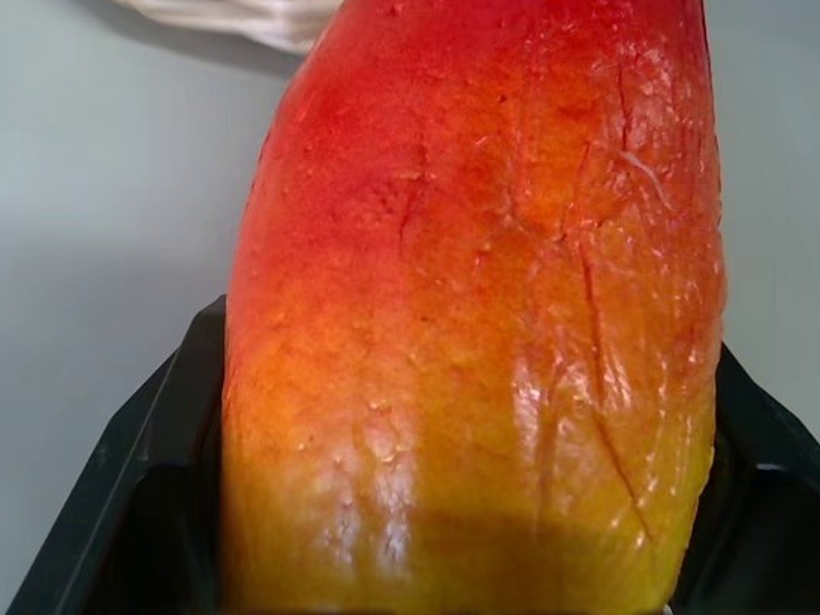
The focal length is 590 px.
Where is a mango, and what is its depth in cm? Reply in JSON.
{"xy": [481, 273], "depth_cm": 5.4}
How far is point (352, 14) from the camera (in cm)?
6.8
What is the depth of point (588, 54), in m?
0.06
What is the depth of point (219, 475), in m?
0.06
